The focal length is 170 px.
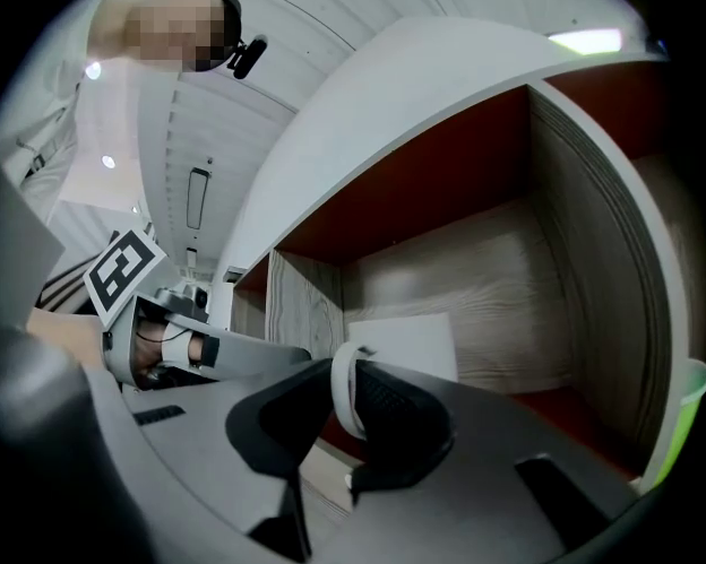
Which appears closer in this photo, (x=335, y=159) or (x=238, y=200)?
(x=335, y=159)

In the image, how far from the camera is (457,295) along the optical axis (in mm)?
176

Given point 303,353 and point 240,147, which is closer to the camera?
point 303,353

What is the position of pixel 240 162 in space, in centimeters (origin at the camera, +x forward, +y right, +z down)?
(146.9, -126.7, -135.2)

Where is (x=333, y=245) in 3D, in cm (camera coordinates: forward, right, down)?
(23.5, -2.8, -5.1)

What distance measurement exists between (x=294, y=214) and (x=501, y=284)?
0.569m

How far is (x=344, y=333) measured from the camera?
0.286 meters

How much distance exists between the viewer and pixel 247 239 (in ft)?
3.549

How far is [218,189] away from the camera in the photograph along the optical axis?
68.03 inches

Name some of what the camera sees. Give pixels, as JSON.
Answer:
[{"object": "cup", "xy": [685, 419]}]

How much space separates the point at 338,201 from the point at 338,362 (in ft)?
0.439

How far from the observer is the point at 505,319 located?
137 mm

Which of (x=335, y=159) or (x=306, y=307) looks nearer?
(x=306, y=307)

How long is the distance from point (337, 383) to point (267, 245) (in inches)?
28.52

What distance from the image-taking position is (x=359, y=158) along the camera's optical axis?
336 mm

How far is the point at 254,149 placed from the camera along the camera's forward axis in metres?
1.373

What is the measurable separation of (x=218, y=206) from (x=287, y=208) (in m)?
2.382

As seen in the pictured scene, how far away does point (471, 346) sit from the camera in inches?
6.14
